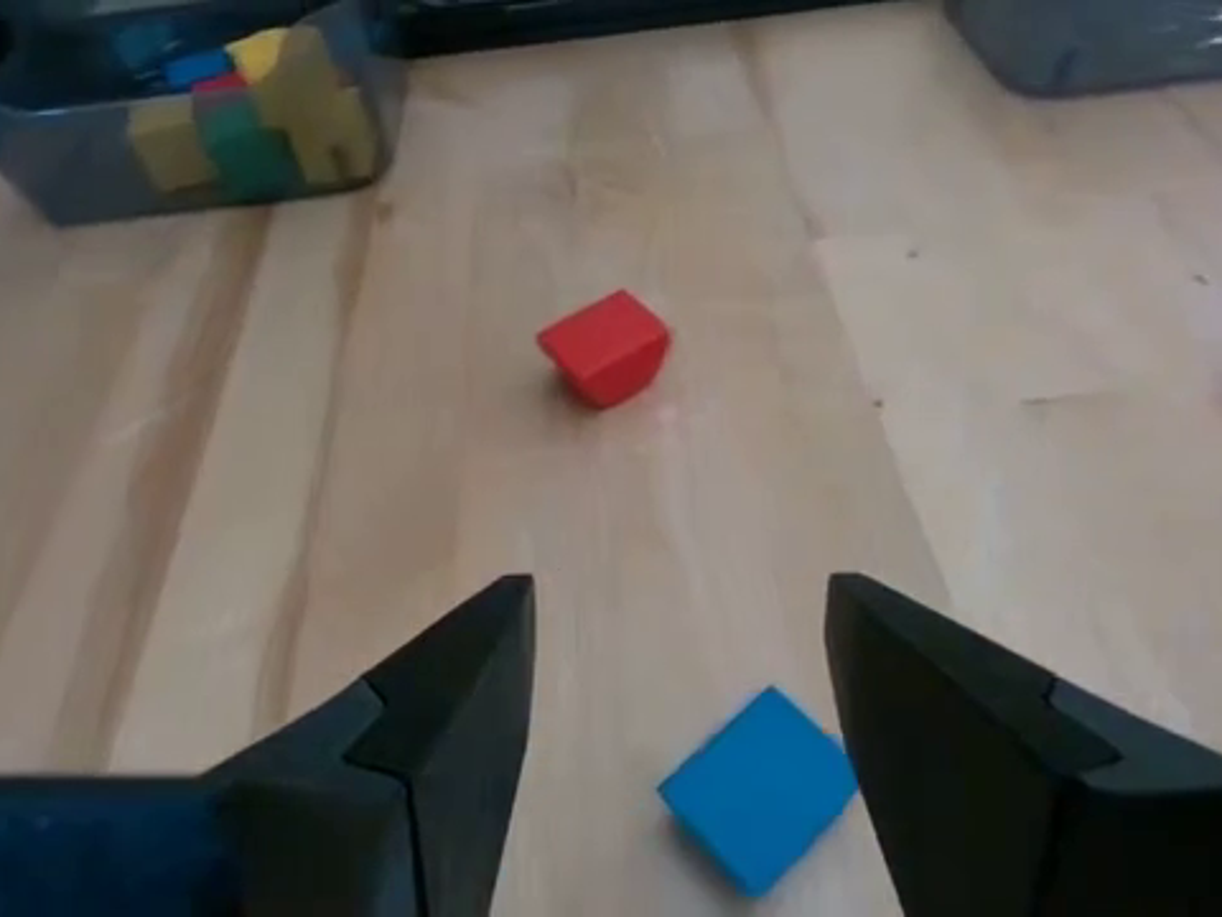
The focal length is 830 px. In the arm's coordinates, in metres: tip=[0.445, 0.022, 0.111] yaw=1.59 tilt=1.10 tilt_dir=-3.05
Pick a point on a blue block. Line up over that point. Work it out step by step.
Blue block: at (759, 790)
Going straight down, the gripper lands at: (707, 837)
Error right in the image ≈ 0.013 m
Error up in the image ≈ 0.010 m
Image right, in the arm's axes = (cos(yaw), sin(yaw)) = (cos(1.59), sin(1.59)) = (-0.019, 1.000)
Image up, in the arm's axes = (-sin(yaw), cos(yaw)) = (-1.000, -0.019)
Move = error right × image right + error up × image up = 0.013 × (-0.019, 1.000) + 0.010 × (-1.000, -0.019) = (-0.010, 0.013) m
New position = tip + move = (0.445, 0.022) + (-0.010, 0.013) = (0.435, 0.035) m
Length of the move = √((-0.010)² + 0.013²) = 0.016 m
Lined up to begin with (within 0.02 m)? 0.016 < 0.02, so yes
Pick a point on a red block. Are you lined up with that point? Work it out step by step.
Red block: at (607, 342)
Going straight down, the gripper lands at: (707, 837)
Error right in the image ≈ -0.021 m
Error up in the image ≈ 0.159 m
Image right, in the arm's axes = (cos(yaw), sin(yaw)) = (cos(1.59), sin(1.59)) = (-0.019, 1.000)
Image up, in the arm's axes = (-sin(yaw), cos(yaw)) = (-1.000, -0.019)
Move = error right × image right + error up × image up = -0.021 × (-0.019, 1.000) + 0.159 × (-1.000, -0.019) = (-0.159, -0.024) m
New position = tip + move = (0.445, 0.022) + (-0.159, -0.024) = (0.286, -0.002) m
Length of the move = √((-0.159)² + (-0.024)²) = 0.161 m
Lined up (within 0.02 m)? 0.161 ≥ 0.02, so no
